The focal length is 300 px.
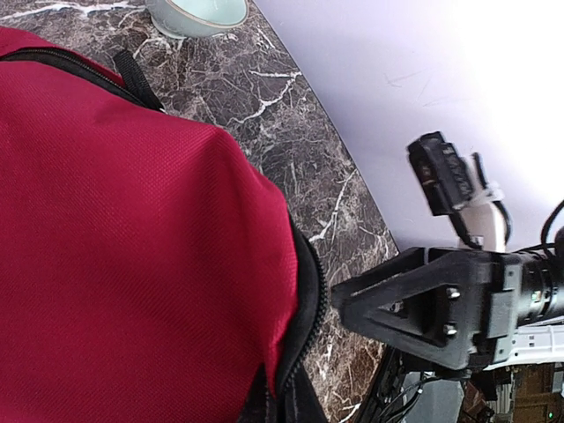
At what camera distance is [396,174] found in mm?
513

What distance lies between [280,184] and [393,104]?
268 millimetres

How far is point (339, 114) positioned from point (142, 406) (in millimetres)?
513

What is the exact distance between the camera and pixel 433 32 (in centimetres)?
35.6

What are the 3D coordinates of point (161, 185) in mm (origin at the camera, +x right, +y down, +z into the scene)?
(-46, -11, 117)

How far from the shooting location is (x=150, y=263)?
0.112 meters

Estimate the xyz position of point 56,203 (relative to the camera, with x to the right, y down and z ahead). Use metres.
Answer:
(-0.096, -0.004, 0.110)

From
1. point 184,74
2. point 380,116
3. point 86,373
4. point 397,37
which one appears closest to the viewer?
point 86,373

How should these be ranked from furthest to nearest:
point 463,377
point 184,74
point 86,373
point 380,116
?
point 380,116 → point 463,377 → point 184,74 → point 86,373

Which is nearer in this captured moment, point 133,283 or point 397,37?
point 133,283

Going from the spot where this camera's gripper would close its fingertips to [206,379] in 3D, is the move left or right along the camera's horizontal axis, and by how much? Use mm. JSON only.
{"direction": "left", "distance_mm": 27}

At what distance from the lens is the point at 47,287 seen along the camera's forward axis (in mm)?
104

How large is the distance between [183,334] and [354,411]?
0.336 m

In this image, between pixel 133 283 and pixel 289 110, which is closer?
pixel 133 283

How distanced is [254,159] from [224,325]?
23.0 centimetres

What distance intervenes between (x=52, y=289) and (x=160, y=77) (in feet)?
0.729

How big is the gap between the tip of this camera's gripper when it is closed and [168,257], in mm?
61

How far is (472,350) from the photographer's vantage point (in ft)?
0.443

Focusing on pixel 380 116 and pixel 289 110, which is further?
pixel 380 116

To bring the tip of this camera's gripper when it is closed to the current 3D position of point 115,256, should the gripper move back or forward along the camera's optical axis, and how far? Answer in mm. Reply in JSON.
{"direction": "forward", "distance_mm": 19}

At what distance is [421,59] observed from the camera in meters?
0.389

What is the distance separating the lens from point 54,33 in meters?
0.182

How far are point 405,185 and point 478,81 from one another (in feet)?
0.750

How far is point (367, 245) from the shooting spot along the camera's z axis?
1.419 feet

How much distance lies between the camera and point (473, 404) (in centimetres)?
245.2

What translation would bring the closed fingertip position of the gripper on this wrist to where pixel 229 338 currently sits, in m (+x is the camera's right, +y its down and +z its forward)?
(-0.019, -0.008, 0.012)

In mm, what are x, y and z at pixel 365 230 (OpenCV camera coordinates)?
(135, 26, 436)
